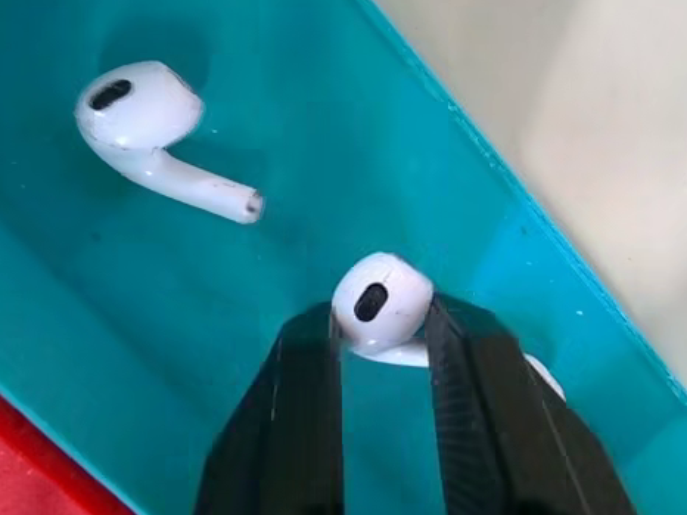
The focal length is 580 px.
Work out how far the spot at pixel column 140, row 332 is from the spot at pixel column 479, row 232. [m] roughly 0.070m
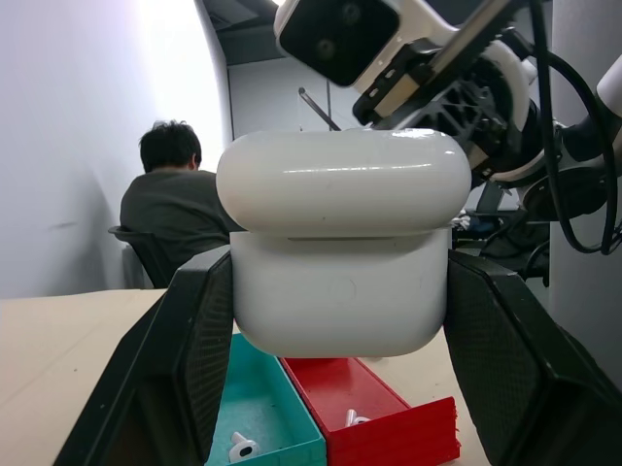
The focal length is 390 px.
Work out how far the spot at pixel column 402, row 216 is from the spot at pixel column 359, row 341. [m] roughly 0.030m
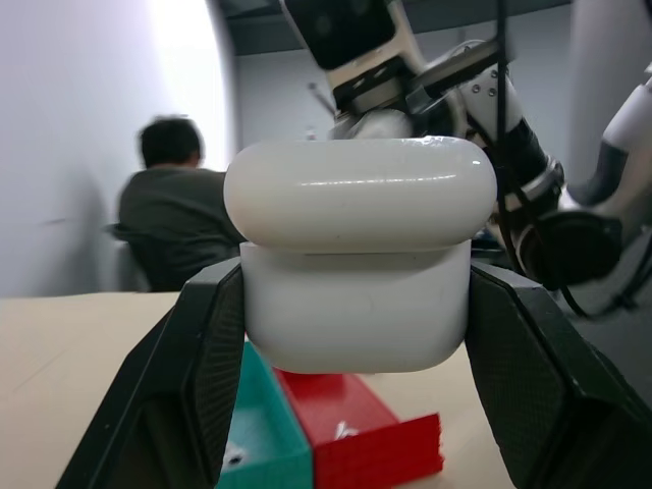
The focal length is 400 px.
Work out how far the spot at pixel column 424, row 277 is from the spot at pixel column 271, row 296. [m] roughly 0.032m
